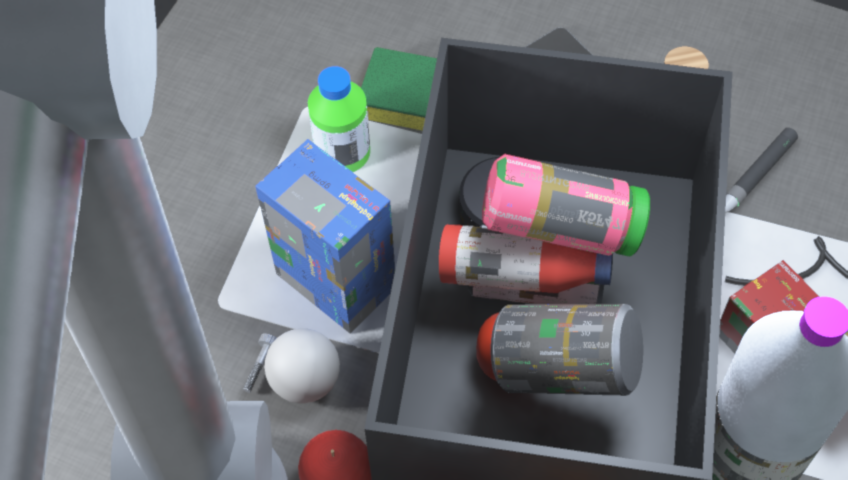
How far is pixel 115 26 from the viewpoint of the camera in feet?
1.85

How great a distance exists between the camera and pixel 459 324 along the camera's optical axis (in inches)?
47.06

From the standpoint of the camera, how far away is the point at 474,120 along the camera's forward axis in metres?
1.24

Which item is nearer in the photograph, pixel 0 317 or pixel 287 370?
pixel 0 317

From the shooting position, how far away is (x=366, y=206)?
3.540 feet

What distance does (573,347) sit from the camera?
1021 mm

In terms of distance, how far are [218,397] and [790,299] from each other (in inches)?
20.38

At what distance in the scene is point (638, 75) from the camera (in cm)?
114.5

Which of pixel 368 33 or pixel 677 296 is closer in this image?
pixel 677 296

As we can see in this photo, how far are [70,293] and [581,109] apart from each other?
609mm

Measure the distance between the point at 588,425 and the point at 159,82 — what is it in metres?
0.58

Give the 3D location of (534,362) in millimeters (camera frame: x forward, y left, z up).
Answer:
(1036, -89, -99)

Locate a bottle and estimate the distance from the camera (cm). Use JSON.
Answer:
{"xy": [782, 394], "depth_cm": 89.1}

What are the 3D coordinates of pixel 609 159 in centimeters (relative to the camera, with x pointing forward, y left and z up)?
(126.4, -18.3, 7.9)

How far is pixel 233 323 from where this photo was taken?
1.21 meters

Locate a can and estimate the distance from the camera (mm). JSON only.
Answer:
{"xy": [568, 349], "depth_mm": 1023}

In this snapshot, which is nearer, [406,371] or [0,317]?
[0,317]

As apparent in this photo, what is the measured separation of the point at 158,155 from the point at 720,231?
0.58m

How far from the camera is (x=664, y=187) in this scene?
1.27m
